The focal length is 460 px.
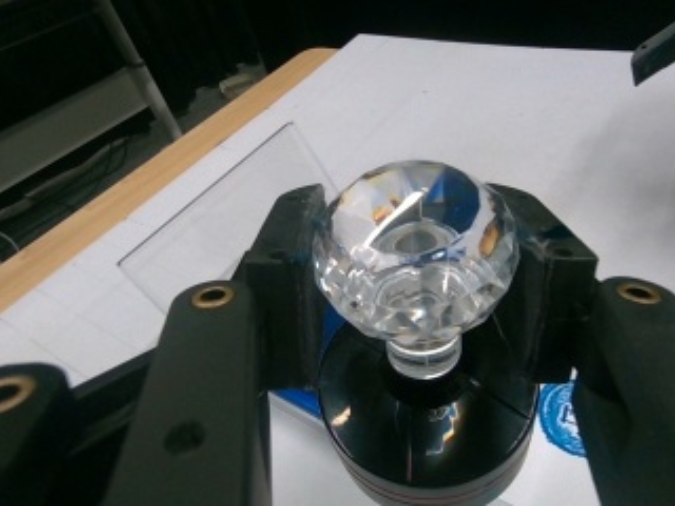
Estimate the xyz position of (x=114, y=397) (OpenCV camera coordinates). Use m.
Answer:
(-0.035, 0.023, 0.075)

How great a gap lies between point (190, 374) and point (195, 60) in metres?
2.329

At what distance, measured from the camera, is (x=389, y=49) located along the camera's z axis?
0.578 meters

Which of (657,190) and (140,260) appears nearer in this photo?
(140,260)

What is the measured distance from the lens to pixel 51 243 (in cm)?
46.2

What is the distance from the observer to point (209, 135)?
0.545 metres

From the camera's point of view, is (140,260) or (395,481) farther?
(140,260)

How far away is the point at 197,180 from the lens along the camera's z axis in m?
0.454

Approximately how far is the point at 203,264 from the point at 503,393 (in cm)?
20.7

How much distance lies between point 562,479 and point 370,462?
0.152 meters

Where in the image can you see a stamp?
(412, 254)

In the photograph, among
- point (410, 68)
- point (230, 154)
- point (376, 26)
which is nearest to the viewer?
point (230, 154)

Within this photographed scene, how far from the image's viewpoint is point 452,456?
0.093 metres

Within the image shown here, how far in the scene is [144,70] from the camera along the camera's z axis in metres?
1.683

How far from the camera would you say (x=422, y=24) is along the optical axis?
941 millimetres

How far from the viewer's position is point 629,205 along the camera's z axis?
30.5 centimetres

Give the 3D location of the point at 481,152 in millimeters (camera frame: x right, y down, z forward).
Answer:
(125, -87, 386)

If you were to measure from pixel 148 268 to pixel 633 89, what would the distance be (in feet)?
1.437
